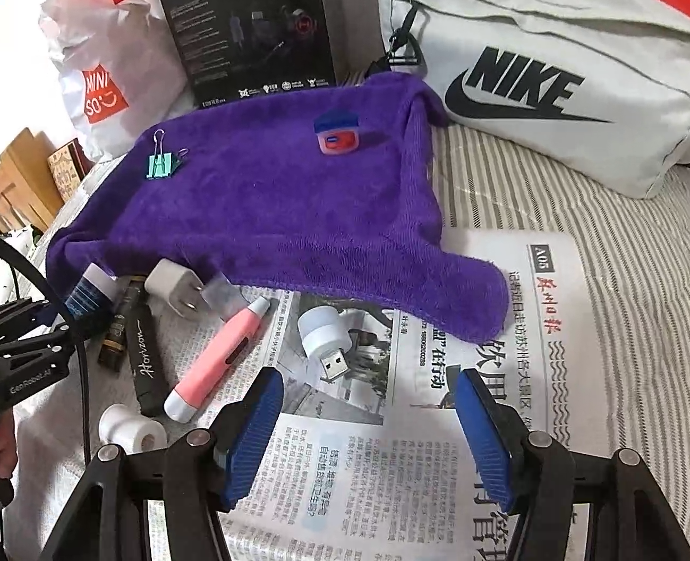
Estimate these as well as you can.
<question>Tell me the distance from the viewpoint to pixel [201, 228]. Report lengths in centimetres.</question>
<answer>24.1 centimetres</answer>
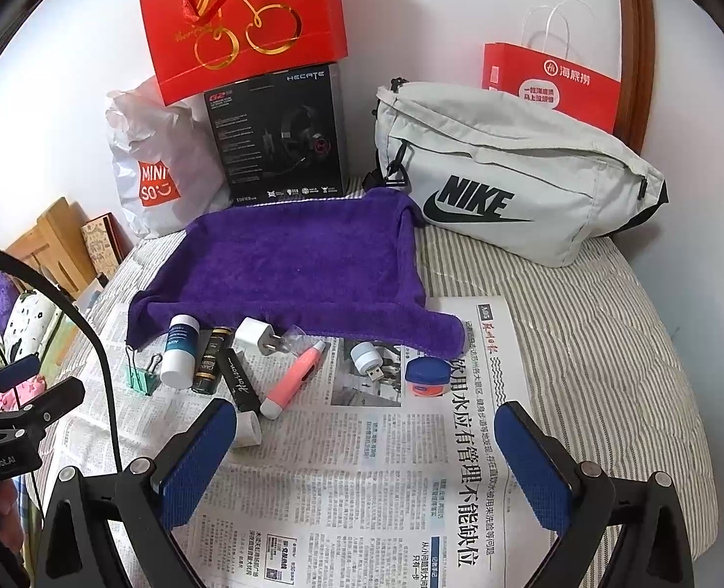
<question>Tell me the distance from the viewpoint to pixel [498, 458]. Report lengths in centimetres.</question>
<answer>19.1 centimetres</answer>
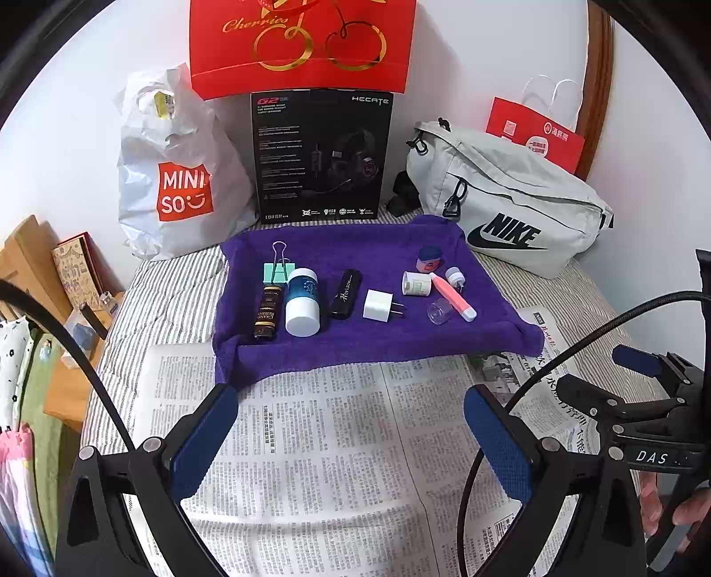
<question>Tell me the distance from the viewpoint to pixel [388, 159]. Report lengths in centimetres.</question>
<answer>48.6 centimetres</answer>
